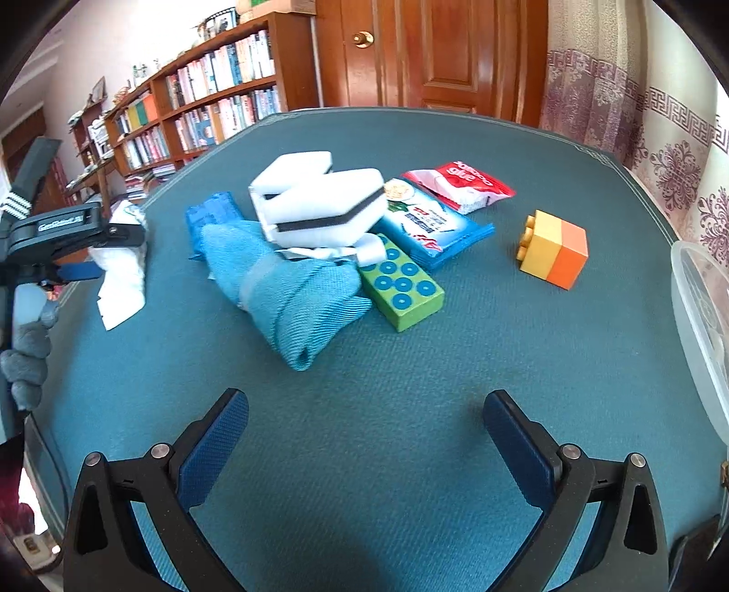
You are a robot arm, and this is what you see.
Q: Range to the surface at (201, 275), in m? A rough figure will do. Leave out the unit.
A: 0.18
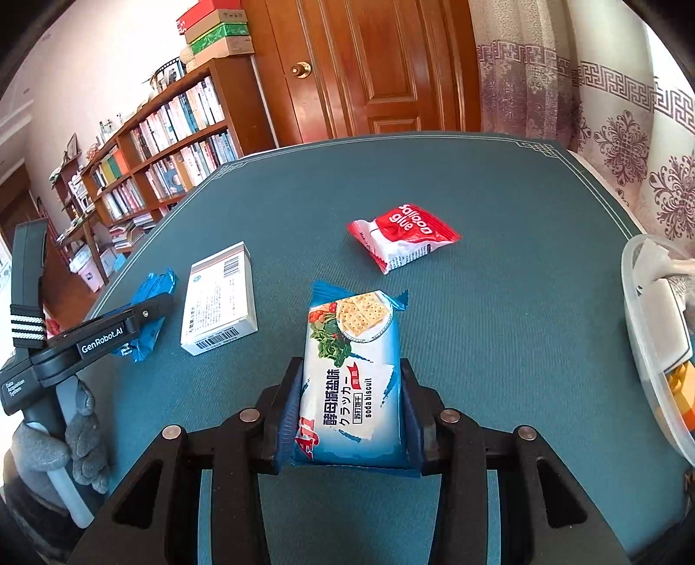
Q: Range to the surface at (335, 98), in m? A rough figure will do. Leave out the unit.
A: 0.81
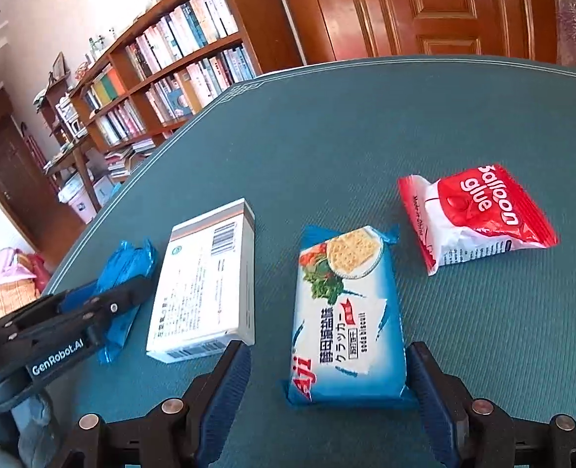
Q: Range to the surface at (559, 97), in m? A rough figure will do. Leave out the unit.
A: 0.20
